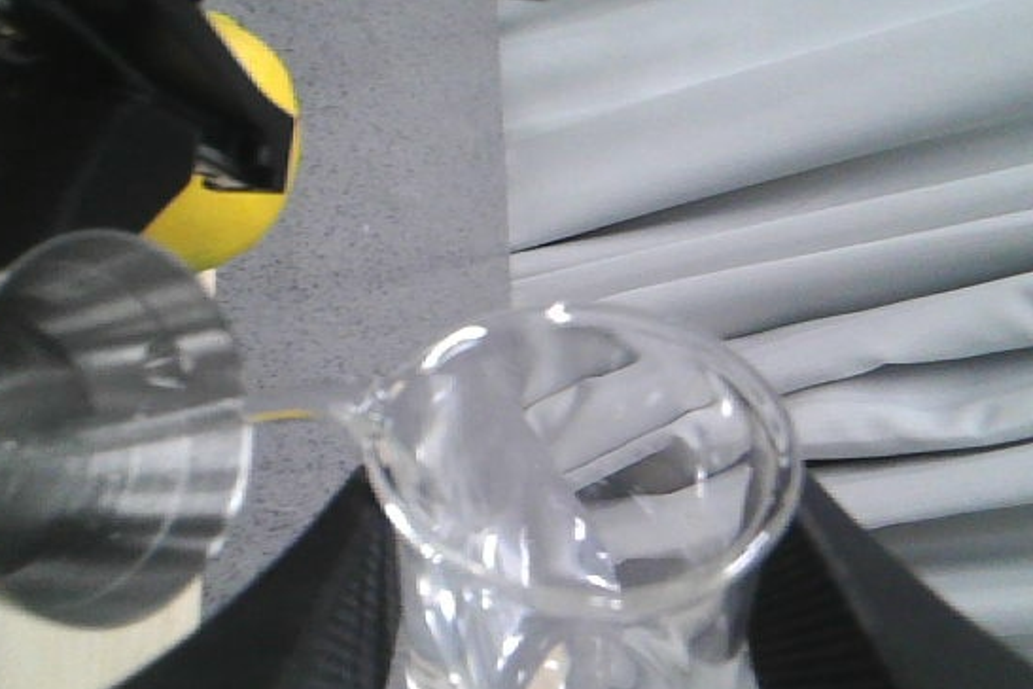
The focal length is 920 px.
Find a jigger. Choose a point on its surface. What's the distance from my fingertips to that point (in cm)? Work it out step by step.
Where the fingertips would meet: pixel (592, 532), depth ≈ 11.7 cm
Jigger: pixel (112, 432), depth ≈ 12.7 cm
Ahead = object depth − fingertip depth = 12.7 − 11.7 = 1.0 cm
Right of the fingertips ≈ -6.5 cm
Down from the fingertips ≈ -1.1 cm
Straight-line distance = √(ahead² + right² + down²) = √(1.0² + (-6.5)² + (-1.1)²) = 6.7 cm
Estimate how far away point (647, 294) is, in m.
0.639
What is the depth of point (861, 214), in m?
0.605
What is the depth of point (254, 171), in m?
0.199
